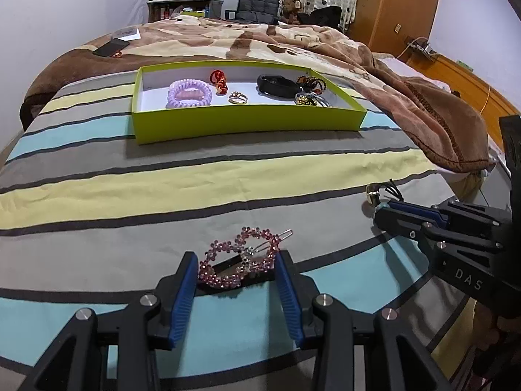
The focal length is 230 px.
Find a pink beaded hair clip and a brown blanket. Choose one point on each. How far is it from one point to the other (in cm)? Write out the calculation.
Pink beaded hair clip: at (253, 265), depth: about 12.0 cm
Brown blanket: at (204, 40), depth: about 70.3 cm
Difference across the image: about 65.5 cm
Depth difference = 70.3 - 12.0 = 58.3 cm
Straight-line distance = sqrt(difference across the image^2 + depth difference^2) = sqrt(65.5^2 + 58.3^2) = 87.7 cm
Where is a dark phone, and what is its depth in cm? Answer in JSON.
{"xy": [115, 45], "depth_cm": 60.4}
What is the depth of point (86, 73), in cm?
47.5
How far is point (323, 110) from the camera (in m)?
0.222
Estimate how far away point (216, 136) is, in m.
0.210
